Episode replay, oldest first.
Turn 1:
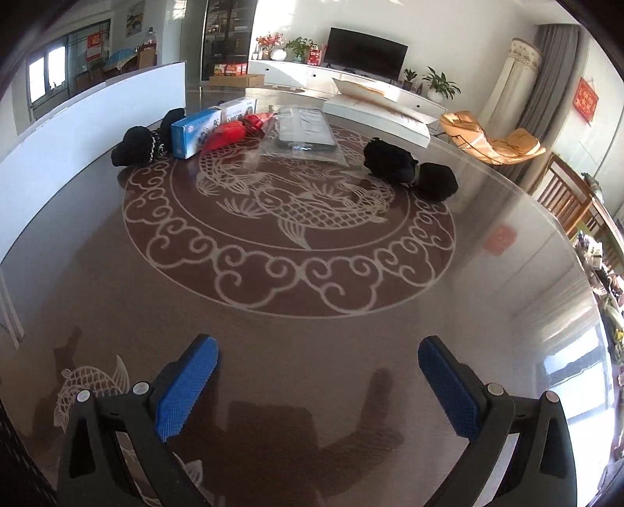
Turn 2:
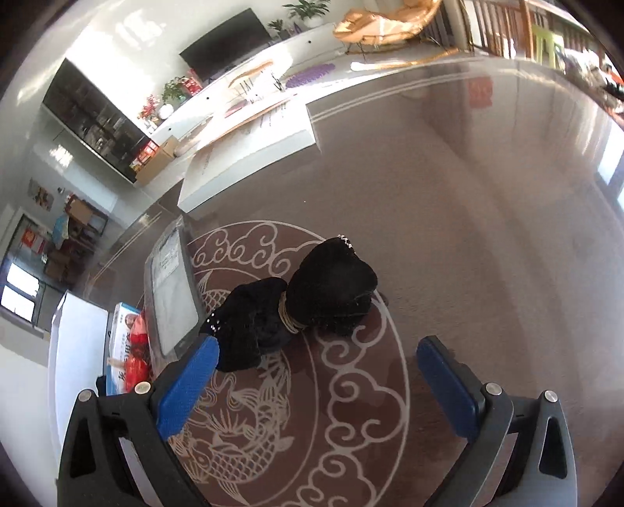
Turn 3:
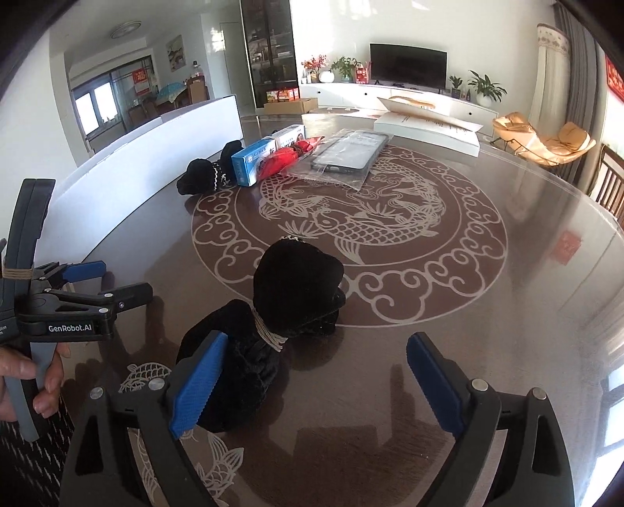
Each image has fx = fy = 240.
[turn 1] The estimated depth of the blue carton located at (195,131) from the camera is 7.9 inches.
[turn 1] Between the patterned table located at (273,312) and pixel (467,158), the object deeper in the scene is pixel (467,158).
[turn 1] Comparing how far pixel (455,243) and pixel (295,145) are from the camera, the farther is pixel (295,145).
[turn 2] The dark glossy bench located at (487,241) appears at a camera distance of 5.1 inches.
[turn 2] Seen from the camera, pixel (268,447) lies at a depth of 5.2 inches.
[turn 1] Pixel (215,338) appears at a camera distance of 4.7 inches.
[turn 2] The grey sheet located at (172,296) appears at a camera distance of 8.7 inches.
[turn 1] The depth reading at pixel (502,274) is 7.8 inches.
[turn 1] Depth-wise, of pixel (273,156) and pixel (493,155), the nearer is pixel (273,156).
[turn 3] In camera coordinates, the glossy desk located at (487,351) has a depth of 4.8 inches.
